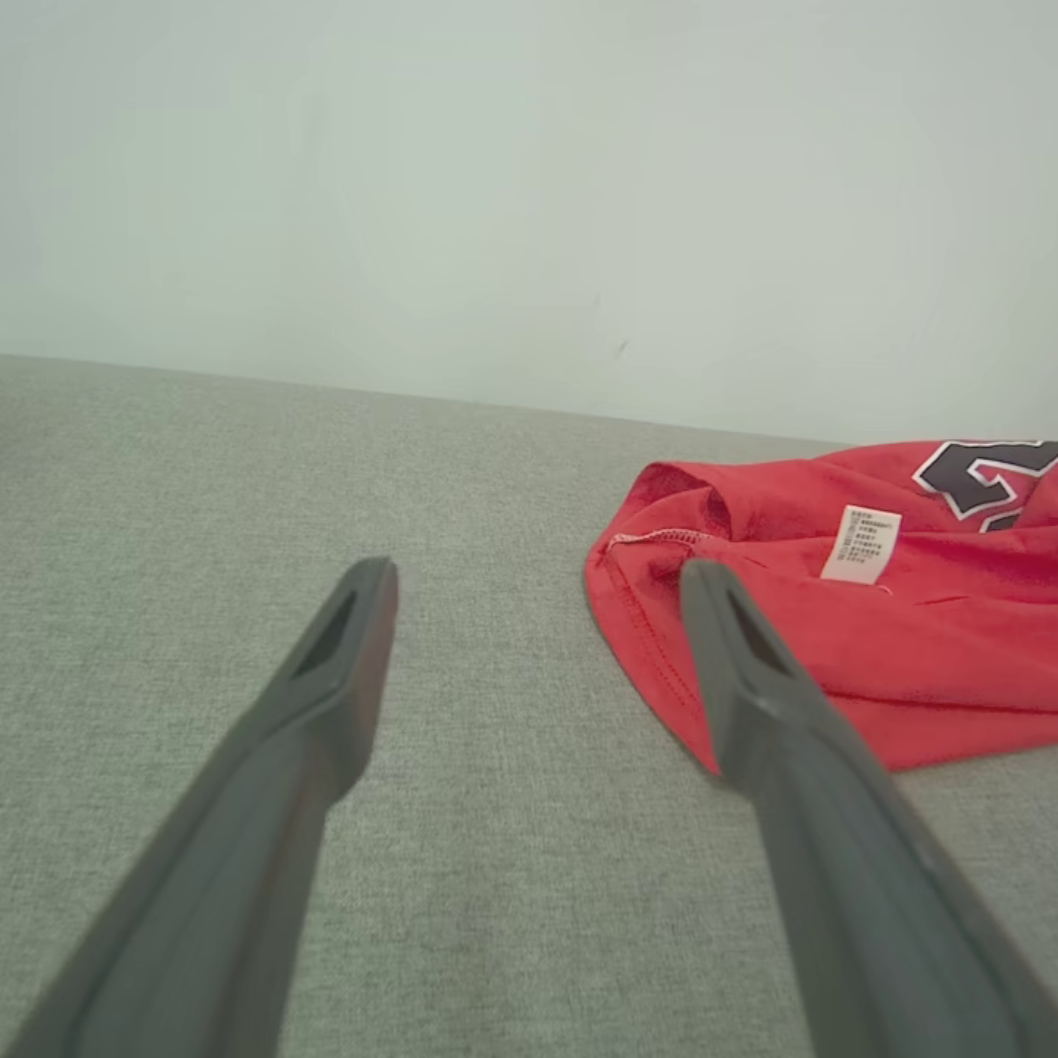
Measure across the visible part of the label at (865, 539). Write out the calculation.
True span ~ 3.0 cm
Edges: (850, 580), (876, 510)
Span in pixels = sqrt((876 - 850)**2 + (580 - 510)**2) = 75 px
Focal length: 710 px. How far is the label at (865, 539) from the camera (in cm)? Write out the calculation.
Depth = focal length * true span / span in pixels = 710 * 3.0 / 75 = 28.4 cm
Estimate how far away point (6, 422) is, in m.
0.330
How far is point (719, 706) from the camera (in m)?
0.088
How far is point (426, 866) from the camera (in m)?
0.188
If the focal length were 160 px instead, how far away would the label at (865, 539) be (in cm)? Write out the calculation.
Depth = focal length * true span / span in pixels = 160 * 3.0 / 75 = 6.4 cm
